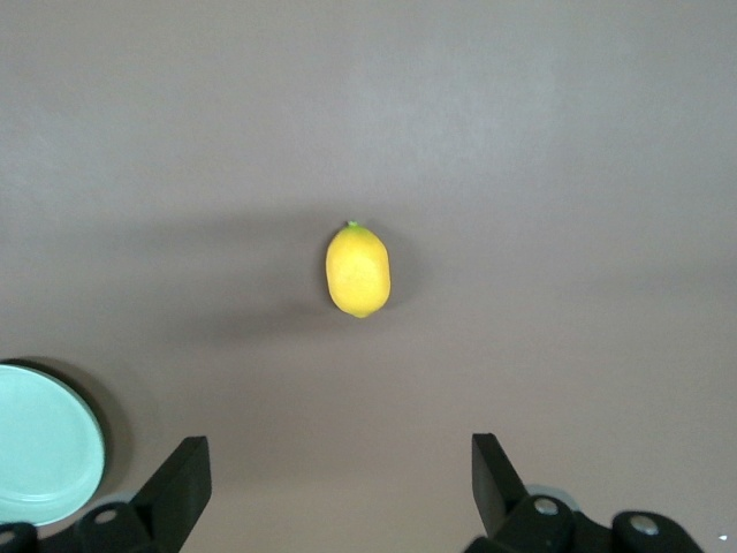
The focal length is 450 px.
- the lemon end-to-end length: 92 mm
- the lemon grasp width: 60 mm
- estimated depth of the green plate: 501 mm
